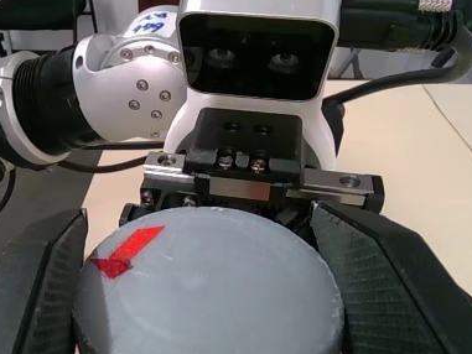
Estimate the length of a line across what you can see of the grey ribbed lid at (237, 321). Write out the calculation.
Actual span ~ 4.3 cm
Edges: (76, 321), (342, 321)
Span in the image = 342 - 76 = 266 px
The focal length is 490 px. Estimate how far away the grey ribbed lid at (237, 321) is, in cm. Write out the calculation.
Distance from the camera = focal length * actual span / span in the image = 490 * 4.3 / 266 = 7.9 cm
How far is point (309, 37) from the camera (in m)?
0.129
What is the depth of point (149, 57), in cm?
23.8
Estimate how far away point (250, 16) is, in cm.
12.5
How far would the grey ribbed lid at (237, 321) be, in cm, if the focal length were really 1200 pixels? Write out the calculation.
Distance from the camera = focal length * actual span / span in the image = 1200 * 4.3 / 266 = 19.4 cm
